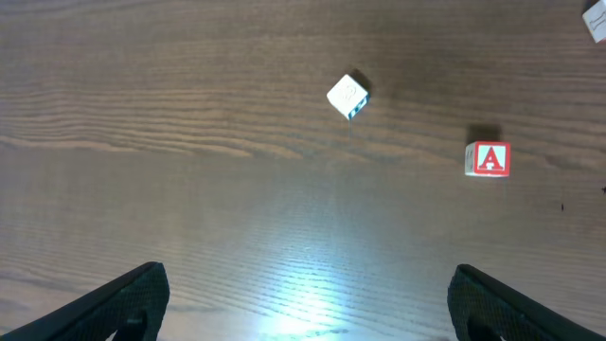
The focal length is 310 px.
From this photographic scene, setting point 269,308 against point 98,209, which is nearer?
point 269,308

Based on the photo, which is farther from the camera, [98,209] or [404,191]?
[98,209]

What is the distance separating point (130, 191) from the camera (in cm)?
39.8

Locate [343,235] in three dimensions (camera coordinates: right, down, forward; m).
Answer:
(0.041, 0.069, 0.333)

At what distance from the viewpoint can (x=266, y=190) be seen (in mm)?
355

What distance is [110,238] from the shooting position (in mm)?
401

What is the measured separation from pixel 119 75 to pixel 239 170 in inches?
8.59

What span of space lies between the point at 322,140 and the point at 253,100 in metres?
0.097

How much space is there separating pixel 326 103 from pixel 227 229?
0.186m

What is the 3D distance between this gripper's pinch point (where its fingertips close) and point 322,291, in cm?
26.0

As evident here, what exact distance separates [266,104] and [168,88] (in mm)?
137

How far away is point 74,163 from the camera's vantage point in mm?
421

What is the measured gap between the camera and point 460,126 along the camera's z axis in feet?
1.022

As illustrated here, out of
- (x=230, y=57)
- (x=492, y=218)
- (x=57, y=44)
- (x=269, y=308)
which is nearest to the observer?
(x=492, y=218)

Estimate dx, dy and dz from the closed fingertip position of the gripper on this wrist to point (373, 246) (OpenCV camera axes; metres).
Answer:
(0.073, 0.046, 0.230)

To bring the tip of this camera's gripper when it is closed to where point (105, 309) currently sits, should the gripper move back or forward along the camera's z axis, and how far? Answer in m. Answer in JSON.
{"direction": "back", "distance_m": 0.027}

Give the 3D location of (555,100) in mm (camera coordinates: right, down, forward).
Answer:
(241, -68, 293)

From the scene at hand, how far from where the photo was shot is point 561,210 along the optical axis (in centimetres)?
28.8

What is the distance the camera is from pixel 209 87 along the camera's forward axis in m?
0.378

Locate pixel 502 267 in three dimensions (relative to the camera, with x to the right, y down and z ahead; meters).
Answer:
(0.192, 0.094, 0.297)

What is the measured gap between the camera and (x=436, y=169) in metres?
0.315

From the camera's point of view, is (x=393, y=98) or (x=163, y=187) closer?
(x=393, y=98)

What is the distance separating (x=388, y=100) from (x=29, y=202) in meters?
0.509

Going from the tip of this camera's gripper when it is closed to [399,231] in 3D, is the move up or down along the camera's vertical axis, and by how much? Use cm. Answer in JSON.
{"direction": "down", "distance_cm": 2.9}

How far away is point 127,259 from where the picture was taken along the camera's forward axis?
15.51 inches

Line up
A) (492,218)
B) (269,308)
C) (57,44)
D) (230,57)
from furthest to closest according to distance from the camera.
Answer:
(57,44) > (230,57) > (269,308) > (492,218)

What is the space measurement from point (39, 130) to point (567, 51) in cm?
65.4
